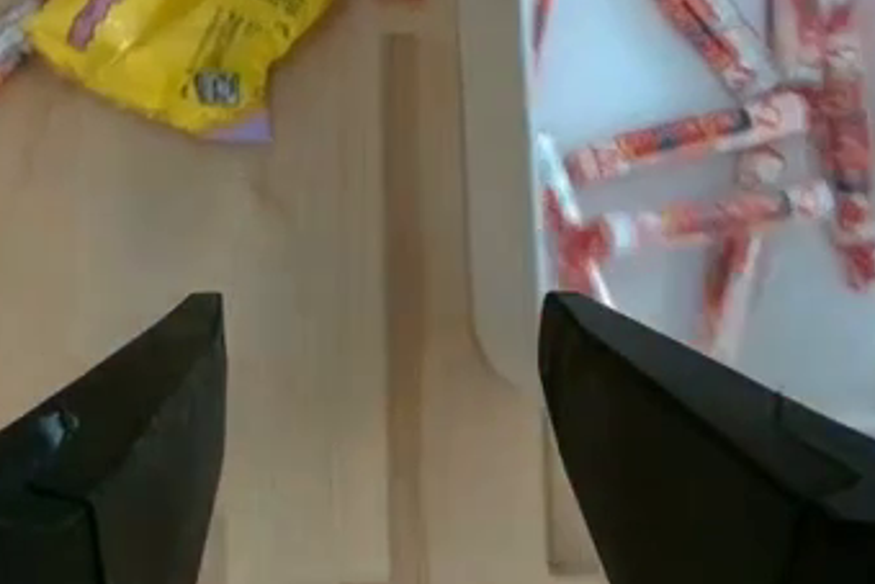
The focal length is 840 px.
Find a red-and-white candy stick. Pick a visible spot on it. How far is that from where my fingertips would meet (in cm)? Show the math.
Where the fingertips would meet: pixel (408, 337), depth ~ 10.9 cm
Red-and-white candy stick: pixel (739, 127), depth ~ 23.1 cm
Forward = object depth - fingertip depth = 23.1 - 10.9 = 12.2 cm
Right of the fingertips ~ 10.4 cm
Down from the fingertips ~ -3.7 cm
Straight-line distance = sqrt(forward**2 + right**2 + down**2) = sqrt(12.2**2 + 10.4**2 + (-3.7)**2) = 16.5 cm
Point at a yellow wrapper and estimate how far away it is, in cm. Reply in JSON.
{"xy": [173, 19], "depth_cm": 22.6}
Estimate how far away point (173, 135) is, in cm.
24.1
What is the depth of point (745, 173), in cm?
23.9
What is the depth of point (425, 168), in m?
0.245
